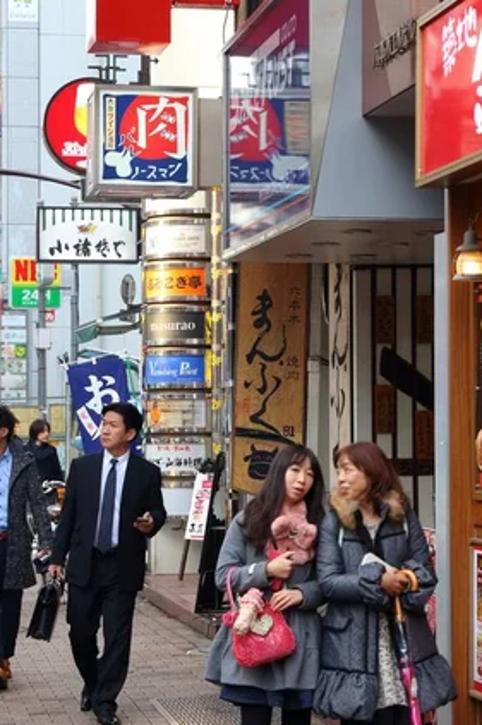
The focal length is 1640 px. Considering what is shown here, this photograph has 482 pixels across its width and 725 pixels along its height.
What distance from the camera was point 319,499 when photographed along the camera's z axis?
24.3 ft

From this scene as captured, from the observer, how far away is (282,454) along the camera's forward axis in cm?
736

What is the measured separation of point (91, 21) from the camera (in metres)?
15.3

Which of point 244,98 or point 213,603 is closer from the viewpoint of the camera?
point 244,98

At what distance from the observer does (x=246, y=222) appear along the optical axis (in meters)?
12.0

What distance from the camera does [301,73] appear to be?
1014 cm

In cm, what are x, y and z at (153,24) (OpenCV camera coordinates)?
(-80, -308, 1490)

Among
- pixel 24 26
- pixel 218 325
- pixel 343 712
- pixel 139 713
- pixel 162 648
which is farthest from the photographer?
pixel 24 26

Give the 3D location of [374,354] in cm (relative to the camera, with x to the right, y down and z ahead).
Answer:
(104, -6, 1279)

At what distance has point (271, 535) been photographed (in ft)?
23.8

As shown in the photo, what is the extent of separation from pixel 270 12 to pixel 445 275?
344 cm

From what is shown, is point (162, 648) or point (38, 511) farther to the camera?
point (162, 648)

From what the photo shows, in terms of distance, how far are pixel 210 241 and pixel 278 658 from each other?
39.8ft

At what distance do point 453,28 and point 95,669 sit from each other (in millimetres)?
4921

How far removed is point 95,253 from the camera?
76.3 feet

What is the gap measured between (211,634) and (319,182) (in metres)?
5.55

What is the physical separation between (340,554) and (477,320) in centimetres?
154

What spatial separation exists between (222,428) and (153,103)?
3742 mm

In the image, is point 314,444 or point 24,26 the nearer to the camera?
point 314,444

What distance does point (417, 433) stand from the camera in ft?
42.1

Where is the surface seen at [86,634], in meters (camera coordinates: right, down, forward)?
(-0.97, 1.71, 10.31)

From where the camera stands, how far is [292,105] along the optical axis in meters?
10.4

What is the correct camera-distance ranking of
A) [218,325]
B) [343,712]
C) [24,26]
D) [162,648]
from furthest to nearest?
1. [24,26]
2. [218,325]
3. [162,648]
4. [343,712]
